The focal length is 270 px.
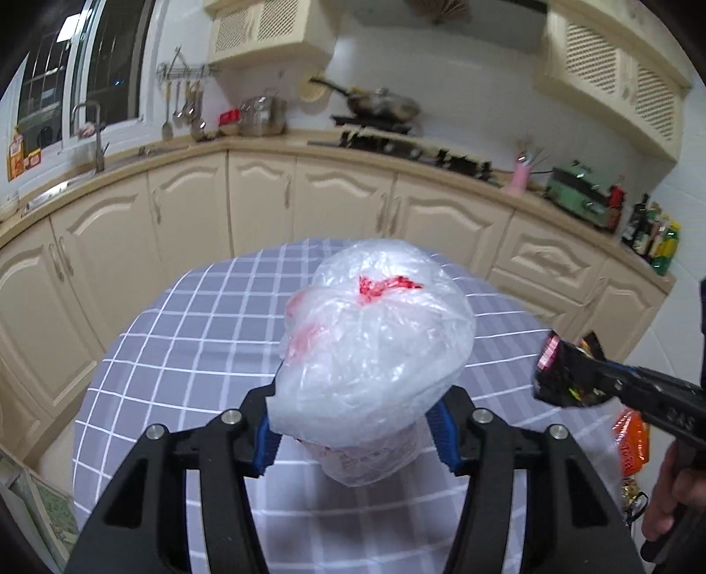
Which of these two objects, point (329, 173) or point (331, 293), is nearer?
point (331, 293)

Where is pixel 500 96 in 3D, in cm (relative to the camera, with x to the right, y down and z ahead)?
(70.2, -96.0, 90.4)

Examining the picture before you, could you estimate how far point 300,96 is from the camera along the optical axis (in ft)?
4.15

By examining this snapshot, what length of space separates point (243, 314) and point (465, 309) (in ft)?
0.76

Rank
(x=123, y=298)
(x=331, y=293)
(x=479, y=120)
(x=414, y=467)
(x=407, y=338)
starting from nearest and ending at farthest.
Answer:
(x=407, y=338), (x=331, y=293), (x=414, y=467), (x=123, y=298), (x=479, y=120)

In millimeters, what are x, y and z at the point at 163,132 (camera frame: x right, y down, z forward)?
(-1119, -953, 1075)

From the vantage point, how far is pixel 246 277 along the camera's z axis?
324 mm

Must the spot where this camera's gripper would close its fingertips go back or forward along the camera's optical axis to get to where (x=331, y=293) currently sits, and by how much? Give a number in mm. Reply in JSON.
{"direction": "back", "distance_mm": 23}

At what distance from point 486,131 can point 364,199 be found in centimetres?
77.4

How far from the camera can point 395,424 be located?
0.07 metres

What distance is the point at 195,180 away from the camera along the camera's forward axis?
0.95m

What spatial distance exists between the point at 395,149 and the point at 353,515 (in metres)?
1.03

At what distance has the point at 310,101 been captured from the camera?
1273 millimetres

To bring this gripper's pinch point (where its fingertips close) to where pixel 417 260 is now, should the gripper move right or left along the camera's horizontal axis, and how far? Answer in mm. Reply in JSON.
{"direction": "right", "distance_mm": 30}

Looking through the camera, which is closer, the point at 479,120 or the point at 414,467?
the point at 414,467

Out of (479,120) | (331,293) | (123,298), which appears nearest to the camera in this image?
(331,293)

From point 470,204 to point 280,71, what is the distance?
146.5cm

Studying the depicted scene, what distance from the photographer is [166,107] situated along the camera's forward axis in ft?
3.28

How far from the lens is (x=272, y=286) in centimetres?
31.5

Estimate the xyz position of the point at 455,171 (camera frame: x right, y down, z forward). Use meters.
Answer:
(0.361, -0.445, 0.857)

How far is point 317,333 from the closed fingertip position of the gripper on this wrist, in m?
0.05

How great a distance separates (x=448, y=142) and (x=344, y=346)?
1.41 m

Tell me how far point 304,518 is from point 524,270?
942 millimetres

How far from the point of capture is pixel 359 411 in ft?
0.22

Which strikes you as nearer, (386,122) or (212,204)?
(386,122)

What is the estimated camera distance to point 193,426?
6.39 inches

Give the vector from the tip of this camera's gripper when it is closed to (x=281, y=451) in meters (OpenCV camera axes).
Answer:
(-0.052, 0.075, 0.033)
